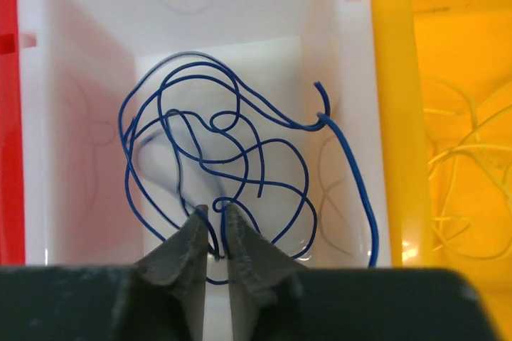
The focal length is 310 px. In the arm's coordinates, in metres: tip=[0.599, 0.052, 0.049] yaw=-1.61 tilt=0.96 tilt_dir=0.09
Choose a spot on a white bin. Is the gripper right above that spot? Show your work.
White bin: pixel (291, 42)
Going straight down, the gripper lands at: (224, 208)
Gap right in the picture: about 0.039 m
Gap up in the picture: about 0.089 m
Picture right, in the arm's axes = (cos(yaw), sin(yaw)) = (cos(-1.61), sin(-1.61)) = (-0.039, -0.999)
Picture up, in the arm's axes = (-sin(yaw), cos(yaw)) = (0.999, -0.039)
Move = gap right * picture right + gap up * picture up = 0.039 * (-0.039, -0.999) + 0.089 * (0.999, -0.039) = (0.087, -0.042) m
Target = tip + move = (0.599, 0.052) + (0.087, -0.042) = (0.686, 0.010) m
Distance to move = sqrt(0.087^2 + (-0.042)^2) = 0.097 m
Lined up (within 0.02 m)? 0.097 >= 0.02, so no
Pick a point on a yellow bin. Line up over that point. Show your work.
Yellow bin: pixel (448, 40)
Going straight down, the gripper lands at: (224, 208)
Gap right in the picture: about 0.115 m
Gap up in the picture: about 0.083 m
Picture right, in the arm's axes = (cos(yaw), sin(yaw)) = (cos(-1.61), sin(-1.61)) = (-0.039, -0.999)
Picture up, in the arm's axes = (-sin(yaw), cos(yaw)) = (0.999, -0.039)
Move = gap right * picture right + gap up * picture up = 0.115 * (-0.039, -0.999) + 0.083 * (0.999, -0.039) = (0.078, -0.118) m
Target = tip + move = (0.599, 0.052) + (0.078, -0.118) = (0.677, -0.066) m
Distance to move = sqrt(0.078^2 + (-0.118)^2) = 0.141 m
Already lined up (within 0.02 m)? 0.141 >= 0.02, so no
